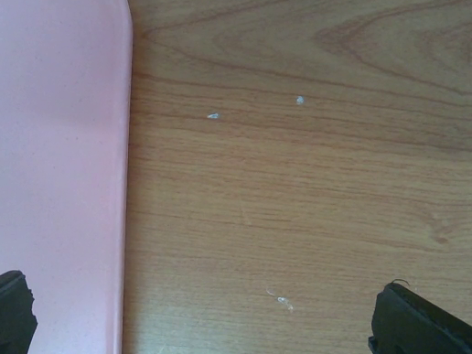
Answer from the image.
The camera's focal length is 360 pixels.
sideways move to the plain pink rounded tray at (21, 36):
8.0 centimetres left.
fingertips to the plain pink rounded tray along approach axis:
9.0 centimetres.
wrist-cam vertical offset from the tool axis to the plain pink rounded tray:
5.8 centimetres up.
